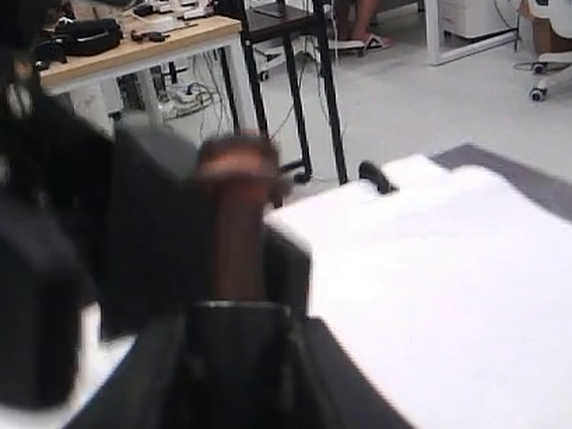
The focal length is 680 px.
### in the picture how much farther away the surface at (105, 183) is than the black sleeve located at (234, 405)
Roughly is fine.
9 centimeters, approximately.

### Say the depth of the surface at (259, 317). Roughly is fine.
Its depth is about 11 centimeters.

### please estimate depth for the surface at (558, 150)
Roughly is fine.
Looks like 244 centimeters.

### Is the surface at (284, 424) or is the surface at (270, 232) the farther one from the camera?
The surface at (270, 232), by depth.

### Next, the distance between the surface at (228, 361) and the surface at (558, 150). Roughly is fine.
253 centimeters or so.

